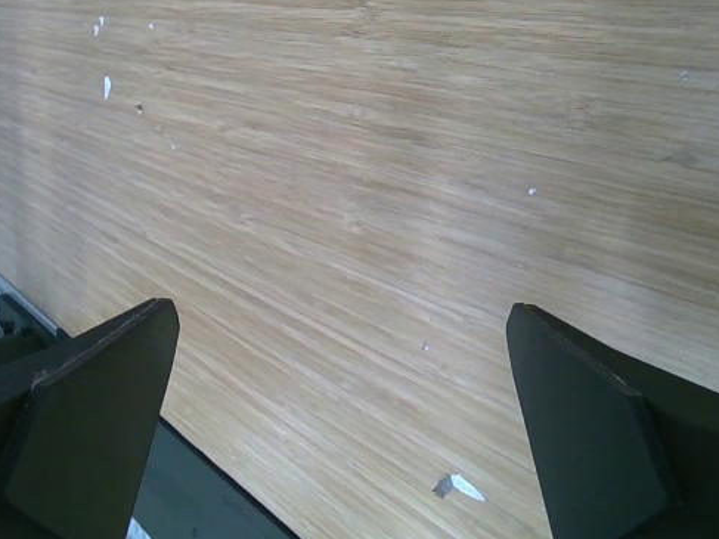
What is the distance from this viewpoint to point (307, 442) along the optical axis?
31.5cm

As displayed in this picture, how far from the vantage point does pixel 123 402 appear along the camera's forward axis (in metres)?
0.12

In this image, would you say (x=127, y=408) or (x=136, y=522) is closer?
(x=127, y=408)

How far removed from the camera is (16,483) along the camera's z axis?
0.08 meters

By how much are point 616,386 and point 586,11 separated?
0.14 m

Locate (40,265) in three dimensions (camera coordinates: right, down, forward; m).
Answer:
(-0.296, -0.004, 0.528)

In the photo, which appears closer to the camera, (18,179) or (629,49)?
(629,49)

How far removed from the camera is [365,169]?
25.7cm

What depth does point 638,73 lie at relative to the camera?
0.18m

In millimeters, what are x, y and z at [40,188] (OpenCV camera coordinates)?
(-283, -72, 502)

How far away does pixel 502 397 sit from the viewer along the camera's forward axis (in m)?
0.23

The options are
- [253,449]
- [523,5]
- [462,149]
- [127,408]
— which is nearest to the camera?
[127,408]

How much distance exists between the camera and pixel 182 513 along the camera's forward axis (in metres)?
0.41

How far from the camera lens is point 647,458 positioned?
83 mm

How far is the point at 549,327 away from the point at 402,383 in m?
0.15

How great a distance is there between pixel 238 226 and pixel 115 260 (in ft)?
0.51

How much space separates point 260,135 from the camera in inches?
11.78

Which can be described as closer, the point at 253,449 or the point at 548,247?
the point at 548,247

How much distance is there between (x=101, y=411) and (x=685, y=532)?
94 millimetres

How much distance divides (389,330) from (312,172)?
8.4 centimetres

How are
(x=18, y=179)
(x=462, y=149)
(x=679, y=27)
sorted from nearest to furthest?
(x=679, y=27) < (x=462, y=149) < (x=18, y=179)

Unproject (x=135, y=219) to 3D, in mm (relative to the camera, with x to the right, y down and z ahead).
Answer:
(-157, -35, 400)

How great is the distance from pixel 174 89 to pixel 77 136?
0.470ft
